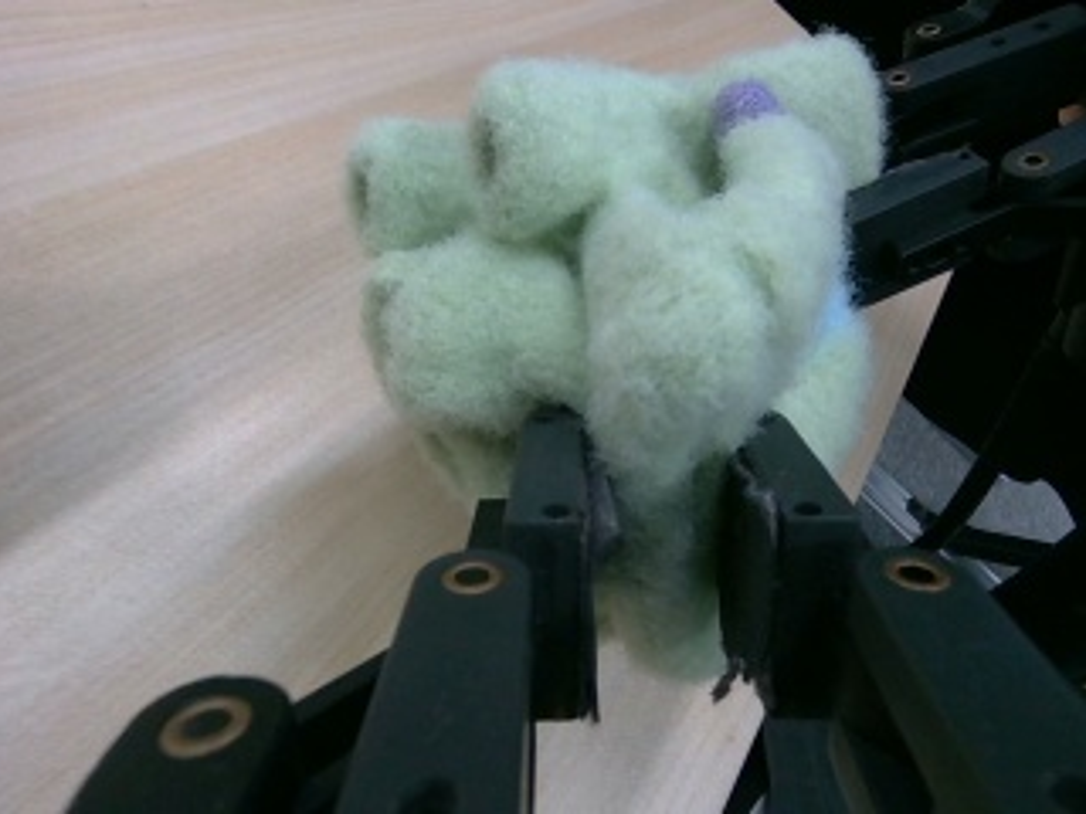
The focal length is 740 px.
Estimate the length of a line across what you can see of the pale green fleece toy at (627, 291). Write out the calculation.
Actual span ≈ 8.1 cm
Opposite edges: (608, 67), (660, 669)
Span in pixels = √((660 − 608)² + (669 − 67)²) = 604 px
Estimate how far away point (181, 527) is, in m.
0.13
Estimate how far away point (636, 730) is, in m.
0.16
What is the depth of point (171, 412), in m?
0.14
